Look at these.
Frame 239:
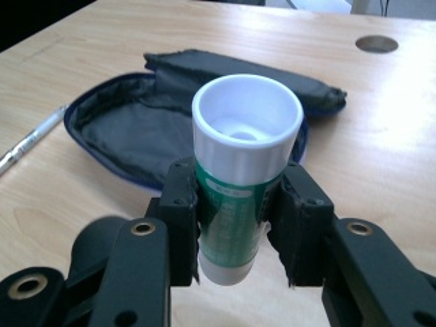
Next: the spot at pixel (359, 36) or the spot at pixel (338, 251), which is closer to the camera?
The spot at pixel (338, 251), it seems.
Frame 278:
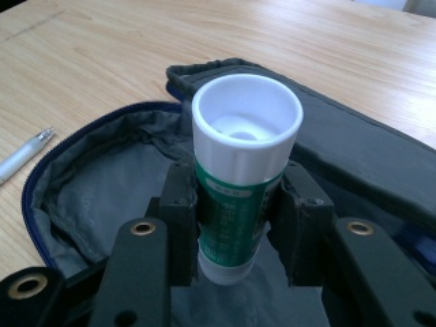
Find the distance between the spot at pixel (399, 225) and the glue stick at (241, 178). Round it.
It comes to 11 cm.
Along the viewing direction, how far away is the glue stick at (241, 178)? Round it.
It's about 8 cm away.
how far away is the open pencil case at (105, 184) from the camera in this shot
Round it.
19 cm or so.
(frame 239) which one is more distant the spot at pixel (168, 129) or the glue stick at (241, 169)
I'd go with the spot at pixel (168, 129).
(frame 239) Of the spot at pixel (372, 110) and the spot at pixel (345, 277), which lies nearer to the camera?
the spot at pixel (345, 277)
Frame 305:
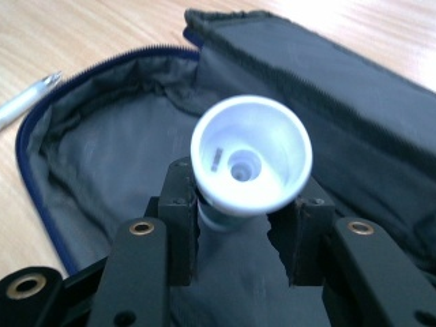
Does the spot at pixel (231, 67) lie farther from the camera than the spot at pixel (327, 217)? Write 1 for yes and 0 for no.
1
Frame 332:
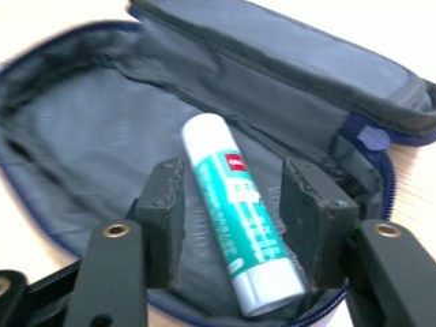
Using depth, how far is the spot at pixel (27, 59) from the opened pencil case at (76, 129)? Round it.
Looks like 5 cm.
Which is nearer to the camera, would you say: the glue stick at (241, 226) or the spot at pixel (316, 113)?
Pretty sure it's the glue stick at (241, 226).
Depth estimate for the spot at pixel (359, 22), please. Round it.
25 cm from the camera.
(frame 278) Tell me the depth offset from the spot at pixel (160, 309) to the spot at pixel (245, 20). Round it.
by 29 cm
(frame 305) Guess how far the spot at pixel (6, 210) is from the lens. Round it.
Roughly 17 cm.
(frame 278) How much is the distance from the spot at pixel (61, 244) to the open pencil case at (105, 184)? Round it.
It comes to 5 cm.
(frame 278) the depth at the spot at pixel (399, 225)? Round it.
Its depth is about 14 cm.
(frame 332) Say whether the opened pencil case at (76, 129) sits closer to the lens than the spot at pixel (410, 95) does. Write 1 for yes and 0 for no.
0
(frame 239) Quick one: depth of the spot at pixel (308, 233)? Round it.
Close to 8 cm.
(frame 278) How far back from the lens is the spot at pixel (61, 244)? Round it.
It's roughly 16 cm from the lens.
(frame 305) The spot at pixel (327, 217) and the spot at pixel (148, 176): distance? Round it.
roughly 11 cm
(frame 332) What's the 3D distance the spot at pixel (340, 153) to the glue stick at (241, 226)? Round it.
They're about 7 cm apart.
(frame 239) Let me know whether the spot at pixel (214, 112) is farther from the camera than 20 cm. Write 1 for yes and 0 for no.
0
